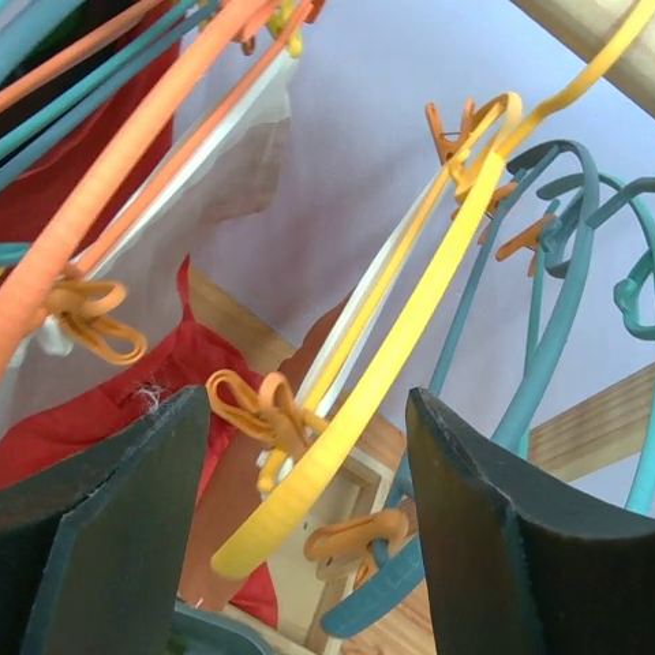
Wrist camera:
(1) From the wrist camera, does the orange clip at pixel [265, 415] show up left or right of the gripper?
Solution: left
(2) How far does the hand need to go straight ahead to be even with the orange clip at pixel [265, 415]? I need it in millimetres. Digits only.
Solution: 40
